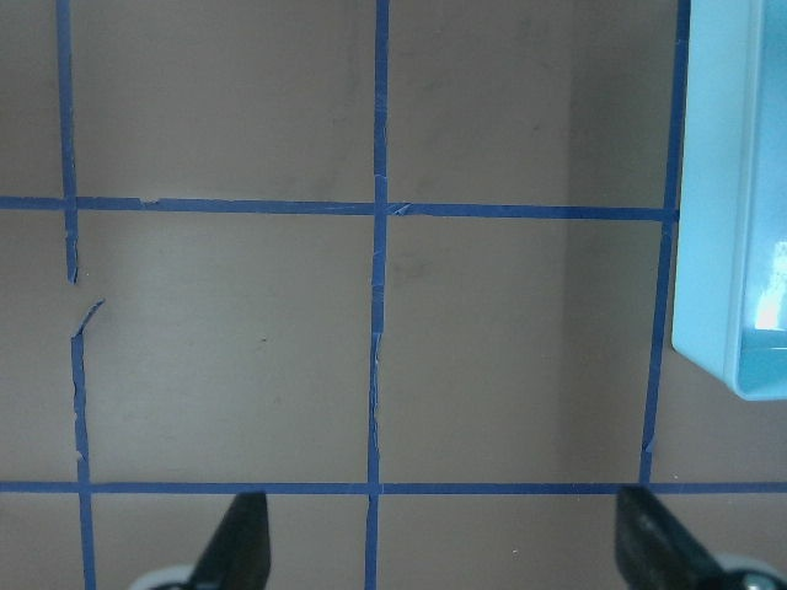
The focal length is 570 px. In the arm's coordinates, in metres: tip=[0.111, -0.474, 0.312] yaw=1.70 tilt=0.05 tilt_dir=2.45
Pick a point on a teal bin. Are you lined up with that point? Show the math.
Teal bin: pixel (731, 282)
Spot straight below the gripper: (396, 336)
Offset right in the picture ≈ 0.233 m
Offset up in the picture ≈ 0.043 m
Picture right, in the arm's axes = (cos(yaw), sin(yaw)) = (cos(1.70), sin(1.70)) = (-0.129, 0.992)
Picture up, in the arm's axes = (-sin(yaw), cos(yaw)) = (-0.992, -0.129)
Move = offset right * picture right + offset up * picture up = 0.233 * (-0.129, 0.992) + 0.043 * (-0.992, -0.129) = (-0.073, 0.226) m
Goal = tip + move = (0.111, -0.474) + (-0.073, 0.226) = (0.038, -0.248) m
Distance to move = sqrt((-0.073)^2 + 0.226^2) = 0.237 m
Lined up (within 0.02 m)? 0.237 >= 0.02, so no
